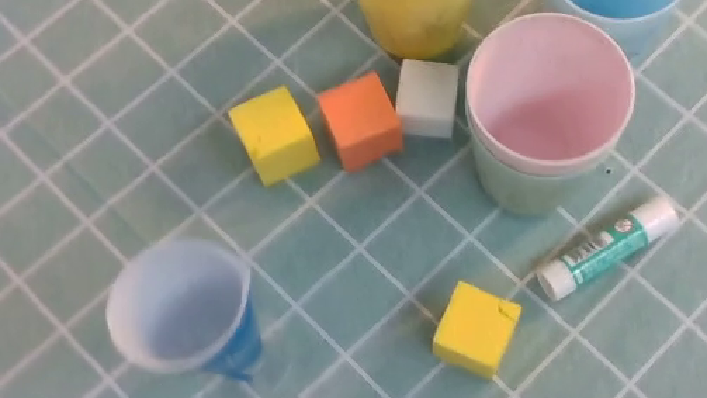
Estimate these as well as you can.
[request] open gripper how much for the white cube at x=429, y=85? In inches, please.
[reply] The white cube at x=429, y=85: about 1.3 in.
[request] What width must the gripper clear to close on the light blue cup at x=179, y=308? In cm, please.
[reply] My estimate is 5.6 cm.
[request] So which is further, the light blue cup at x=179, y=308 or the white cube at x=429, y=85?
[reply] The white cube is deeper.
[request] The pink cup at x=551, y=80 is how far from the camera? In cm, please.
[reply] Roughly 43.9 cm from the viewpoint.
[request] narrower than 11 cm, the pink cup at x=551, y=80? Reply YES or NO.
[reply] YES
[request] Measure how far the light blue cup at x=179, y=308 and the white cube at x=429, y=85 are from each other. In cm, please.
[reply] Looks like 18.6 cm.
